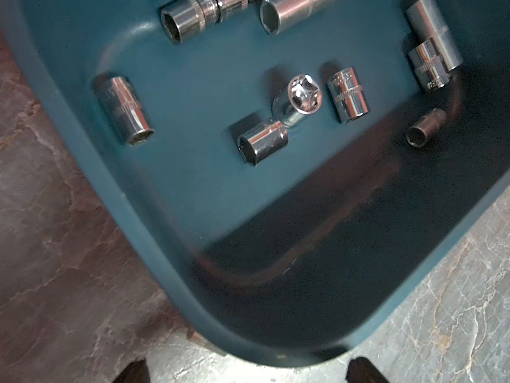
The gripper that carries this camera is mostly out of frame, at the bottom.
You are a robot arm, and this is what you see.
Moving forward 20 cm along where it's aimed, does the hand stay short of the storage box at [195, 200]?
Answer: No.
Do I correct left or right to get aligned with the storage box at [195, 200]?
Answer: Left.
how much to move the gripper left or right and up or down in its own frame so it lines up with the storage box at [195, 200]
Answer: 2.7 cm left and 2.3 cm up.
